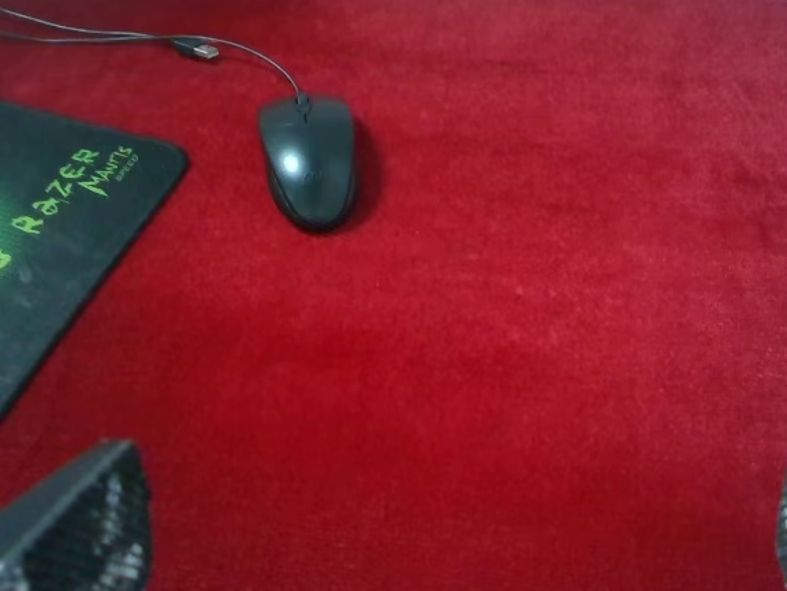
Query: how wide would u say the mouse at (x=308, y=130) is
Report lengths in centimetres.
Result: 4.9 cm.
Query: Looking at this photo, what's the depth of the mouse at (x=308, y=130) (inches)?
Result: 19.1 in.
